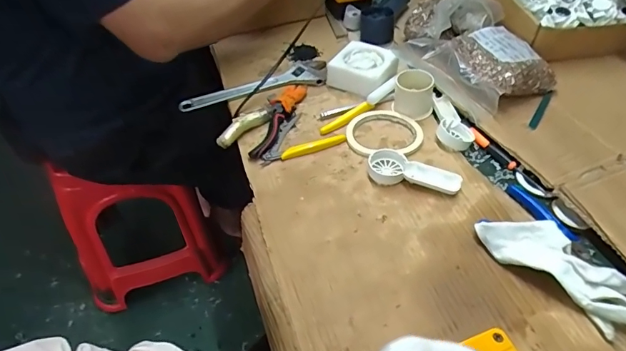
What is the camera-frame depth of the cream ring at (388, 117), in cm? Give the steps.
Edge pixels: (345, 134), (423, 131)
Physical span across the line of sight ~ 10.5 cm
Span in pixels = sqrt((423 - 345)**2 + (134 - 131)**2) = 78 px
Focal length ~ 440 px
Depth = focal length * physical span / span in pixels = 440 * 10.5 / 78 = 59.2 cm
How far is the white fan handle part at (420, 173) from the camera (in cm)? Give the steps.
Edge pixels: (367, 164), (462, 178)
Physical span across the line of sight ~ 11.7 cm
Span in pixels = sqrt((462 - 367)**2 + (178 - 164)**2) = 96 px
Depth = focal length * physical span / span in pixels = 440 * 11.7 / 96 = 53.6 cm
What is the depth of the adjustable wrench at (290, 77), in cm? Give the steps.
Edge pixels: (179, 104), (326, 73)
Physical span across the line of sight ~ 23.2 cm
Span in pixels = sqrt((326 - 179)**2 + (104 - 73)**2) = 150 px
Depth = focal length * physical span / span in pixels = 440 * 23.2 / 150 = 68.1 cm
